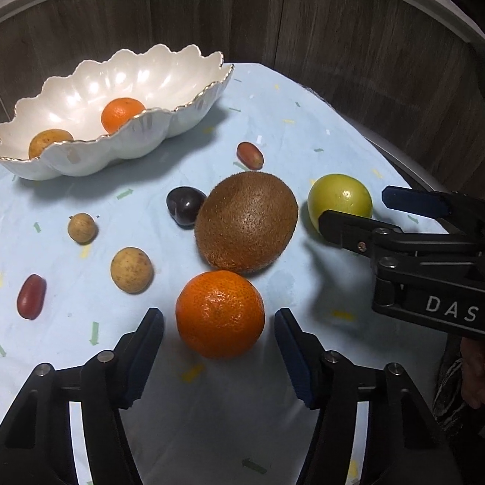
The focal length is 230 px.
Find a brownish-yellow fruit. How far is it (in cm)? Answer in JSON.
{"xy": [54, 135], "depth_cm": 15.2}
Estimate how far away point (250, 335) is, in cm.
10.0
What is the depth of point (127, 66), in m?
0.24
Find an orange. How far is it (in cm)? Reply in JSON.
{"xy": [220, 312], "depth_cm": 9.8}
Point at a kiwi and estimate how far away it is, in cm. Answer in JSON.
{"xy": [247, 219], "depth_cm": 11.0}
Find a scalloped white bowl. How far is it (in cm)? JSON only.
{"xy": [178, 86], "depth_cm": 24.5}
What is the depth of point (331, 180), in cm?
13.0
